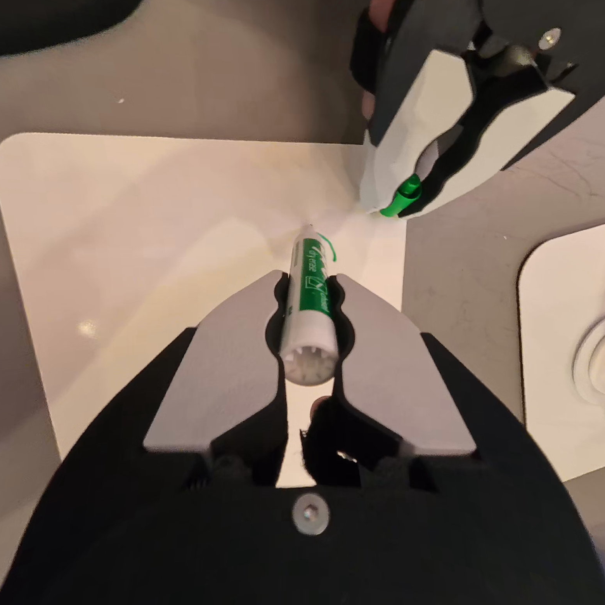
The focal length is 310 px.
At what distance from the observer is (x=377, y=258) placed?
206 mm

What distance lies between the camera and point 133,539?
48 millimetres

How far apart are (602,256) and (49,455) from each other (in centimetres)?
41.0

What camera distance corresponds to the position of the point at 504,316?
0.23 metres

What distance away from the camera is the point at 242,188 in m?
0.18

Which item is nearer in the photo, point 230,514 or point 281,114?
point 230,514

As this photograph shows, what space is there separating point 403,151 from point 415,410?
0.382 feet

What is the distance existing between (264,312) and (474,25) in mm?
114

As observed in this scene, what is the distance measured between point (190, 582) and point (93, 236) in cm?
18.4

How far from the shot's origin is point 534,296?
0.23 metres

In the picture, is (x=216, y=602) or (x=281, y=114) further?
(x=281, y=114)

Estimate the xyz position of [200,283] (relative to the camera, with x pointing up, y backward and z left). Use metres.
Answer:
(0.012, -0.193, 0.062)

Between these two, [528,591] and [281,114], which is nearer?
[528,591]

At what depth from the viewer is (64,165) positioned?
0.17 meters

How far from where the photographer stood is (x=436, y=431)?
67 millimetres

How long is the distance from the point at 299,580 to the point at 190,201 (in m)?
0.18

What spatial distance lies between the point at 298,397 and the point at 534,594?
186mm

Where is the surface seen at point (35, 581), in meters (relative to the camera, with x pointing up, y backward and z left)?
(-0.040, -0.047, 0.038)

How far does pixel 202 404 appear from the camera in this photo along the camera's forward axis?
0.07 meters

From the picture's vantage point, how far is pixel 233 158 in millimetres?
178

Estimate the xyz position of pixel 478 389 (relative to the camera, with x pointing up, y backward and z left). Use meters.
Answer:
(-0.021, -0.076, -0.043)
